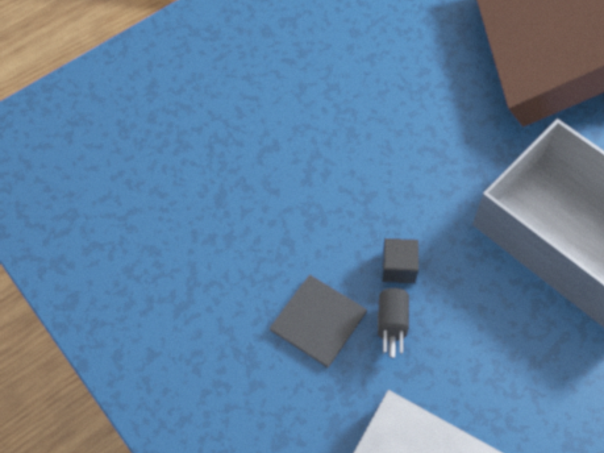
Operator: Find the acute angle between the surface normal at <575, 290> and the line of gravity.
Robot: 90°
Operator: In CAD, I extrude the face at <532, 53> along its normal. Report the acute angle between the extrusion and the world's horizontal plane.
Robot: 57°
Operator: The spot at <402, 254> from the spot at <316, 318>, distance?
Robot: 3.4 inches
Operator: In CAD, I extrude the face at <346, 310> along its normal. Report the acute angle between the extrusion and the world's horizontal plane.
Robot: 90°
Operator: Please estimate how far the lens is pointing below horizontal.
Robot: 62°
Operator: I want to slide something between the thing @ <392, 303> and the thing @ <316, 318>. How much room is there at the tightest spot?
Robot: 0.4 inches
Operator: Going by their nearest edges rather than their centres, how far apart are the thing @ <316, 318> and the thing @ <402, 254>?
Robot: 1.2 inches
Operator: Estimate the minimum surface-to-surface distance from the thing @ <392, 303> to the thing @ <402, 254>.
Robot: 0.8 inches
